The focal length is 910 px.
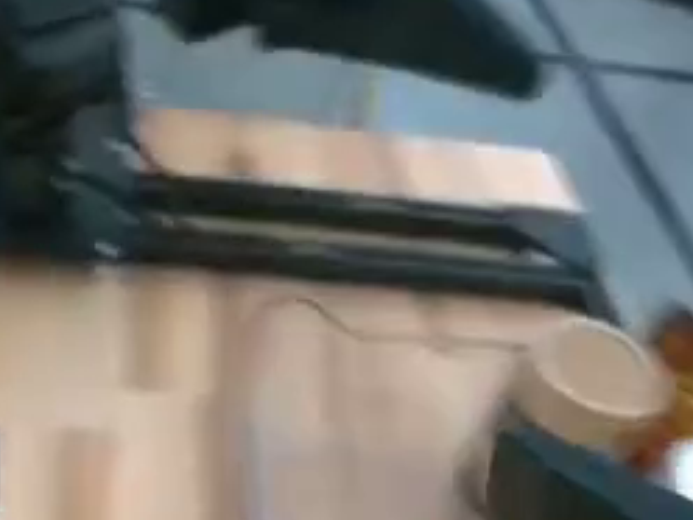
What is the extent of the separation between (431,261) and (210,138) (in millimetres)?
193

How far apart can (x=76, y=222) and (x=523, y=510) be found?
472mm

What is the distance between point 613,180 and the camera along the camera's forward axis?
246.1cm

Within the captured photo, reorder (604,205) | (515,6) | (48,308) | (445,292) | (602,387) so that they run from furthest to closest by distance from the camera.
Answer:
(515,6)
(604,205)
(445,292)
(48,308)
(602,387)

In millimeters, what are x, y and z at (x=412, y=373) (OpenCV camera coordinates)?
(36, 67, 549)

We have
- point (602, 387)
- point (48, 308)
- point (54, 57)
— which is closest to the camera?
point (602, 387)

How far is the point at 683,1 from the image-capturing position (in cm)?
28.5

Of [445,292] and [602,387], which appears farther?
[445,292]

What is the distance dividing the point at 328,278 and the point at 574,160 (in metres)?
2.007

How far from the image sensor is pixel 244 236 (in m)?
0.579

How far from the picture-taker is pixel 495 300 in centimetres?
61.8

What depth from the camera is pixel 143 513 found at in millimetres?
428

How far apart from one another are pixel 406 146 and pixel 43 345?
1.148ft

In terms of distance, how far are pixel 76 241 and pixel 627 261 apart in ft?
6.066

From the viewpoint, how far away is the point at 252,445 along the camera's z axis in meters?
0.477

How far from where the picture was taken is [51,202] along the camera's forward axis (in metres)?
0.524

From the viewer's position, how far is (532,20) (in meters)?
3.112

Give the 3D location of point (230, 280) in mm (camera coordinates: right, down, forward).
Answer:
(-74, 13, 569)

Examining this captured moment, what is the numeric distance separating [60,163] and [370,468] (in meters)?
0.250

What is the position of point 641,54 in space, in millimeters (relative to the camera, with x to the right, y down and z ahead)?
(896, -636, 3068)

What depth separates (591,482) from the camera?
3.61 inches

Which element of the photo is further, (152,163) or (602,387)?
(152,163)

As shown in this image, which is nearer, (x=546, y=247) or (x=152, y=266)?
(x=152, y=266)
